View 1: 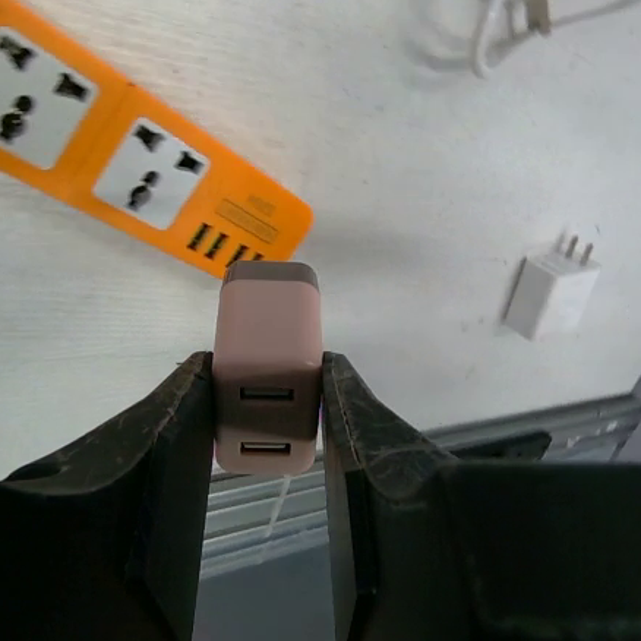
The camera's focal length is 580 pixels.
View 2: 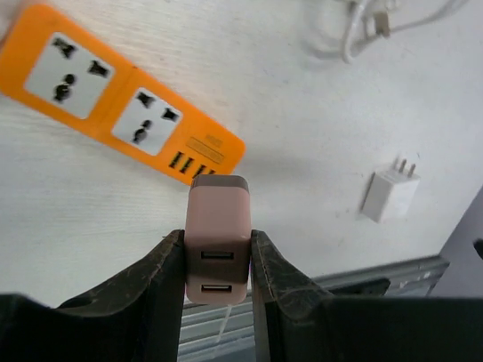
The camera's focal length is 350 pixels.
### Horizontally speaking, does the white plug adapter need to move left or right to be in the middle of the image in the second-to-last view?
Left.

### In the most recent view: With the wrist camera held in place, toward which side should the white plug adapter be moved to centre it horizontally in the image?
Left.

